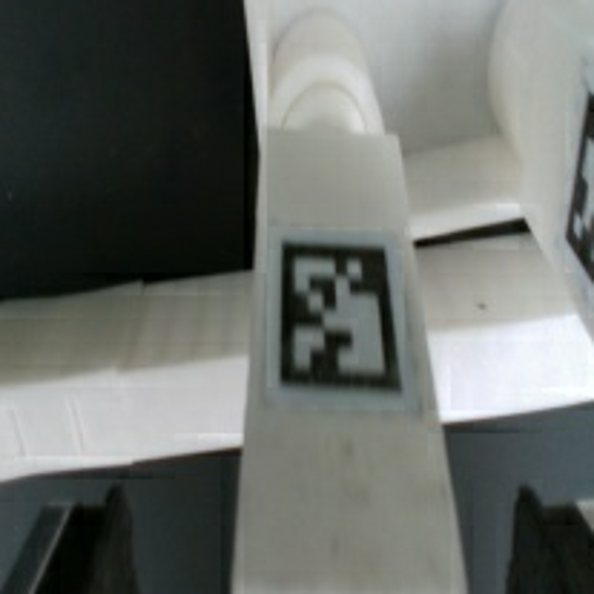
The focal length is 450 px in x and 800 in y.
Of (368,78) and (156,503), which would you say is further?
(156,503)

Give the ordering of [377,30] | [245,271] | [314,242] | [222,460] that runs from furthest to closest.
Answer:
[222,460]
[245,271]
[377,30]
[314,242]

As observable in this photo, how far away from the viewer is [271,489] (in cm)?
6.6

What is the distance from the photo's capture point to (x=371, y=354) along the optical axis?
77 mm

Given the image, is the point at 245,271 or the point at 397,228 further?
the point at 245,271

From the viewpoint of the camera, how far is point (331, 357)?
0.251ft

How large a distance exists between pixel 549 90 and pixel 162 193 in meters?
0.12

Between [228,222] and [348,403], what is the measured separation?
0.301 ft

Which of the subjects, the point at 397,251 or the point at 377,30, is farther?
the point at 377,30

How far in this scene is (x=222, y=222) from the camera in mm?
155

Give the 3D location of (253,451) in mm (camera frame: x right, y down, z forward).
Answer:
(-6, 13, 68)

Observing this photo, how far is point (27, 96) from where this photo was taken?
14.1 centimetres

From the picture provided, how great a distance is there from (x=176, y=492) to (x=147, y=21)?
11.0 centimetres

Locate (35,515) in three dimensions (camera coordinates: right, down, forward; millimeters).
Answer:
(-113, 53, 196)

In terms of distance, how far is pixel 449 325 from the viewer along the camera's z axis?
136 mm

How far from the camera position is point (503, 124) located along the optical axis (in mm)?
136

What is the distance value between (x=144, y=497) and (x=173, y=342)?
0.229 feet

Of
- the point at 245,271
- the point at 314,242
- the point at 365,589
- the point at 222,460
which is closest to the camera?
the point at 365,589

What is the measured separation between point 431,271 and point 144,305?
0.313ft

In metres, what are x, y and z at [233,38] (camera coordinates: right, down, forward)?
(-0.019, -0.044, 0.137)

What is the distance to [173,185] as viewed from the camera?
0.15 meters

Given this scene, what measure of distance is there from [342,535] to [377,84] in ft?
0.32

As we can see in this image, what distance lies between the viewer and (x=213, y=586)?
0.692 feet
